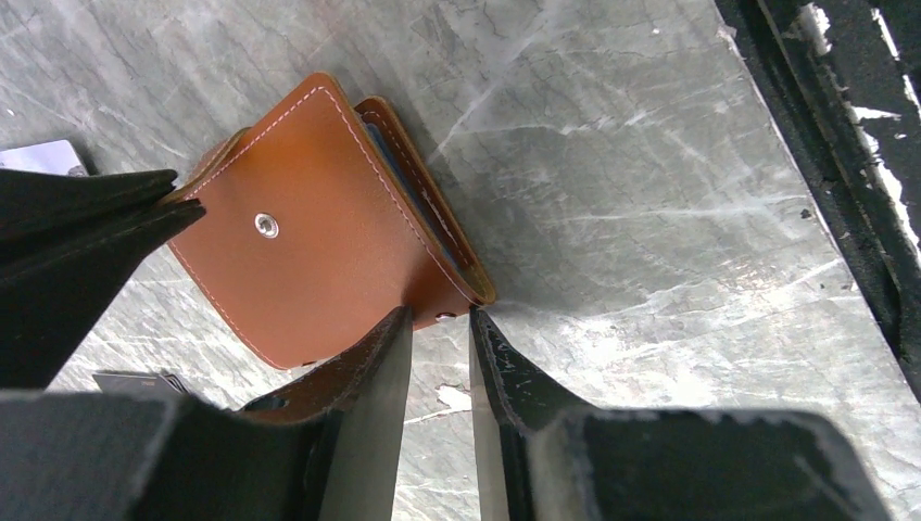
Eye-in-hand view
Measured only along the gripper's pointing direction, how far away from the fingertips is the card holder located at column 327, row 243, in centimetres? Digits only. 1.7
Sideways move to line up with the card holder located at column 327, row 243, please. Answer in centimetres. left: 3.5
